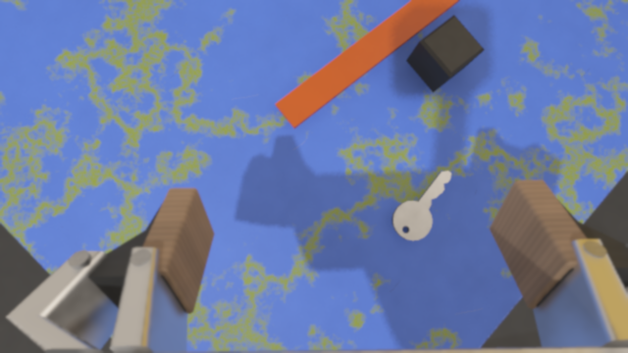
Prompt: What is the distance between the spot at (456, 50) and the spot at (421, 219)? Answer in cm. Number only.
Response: 8.8

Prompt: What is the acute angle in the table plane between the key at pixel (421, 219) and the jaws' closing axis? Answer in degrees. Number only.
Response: 41

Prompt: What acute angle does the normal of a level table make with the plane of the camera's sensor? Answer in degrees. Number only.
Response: 83

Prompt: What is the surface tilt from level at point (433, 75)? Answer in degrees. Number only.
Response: 90

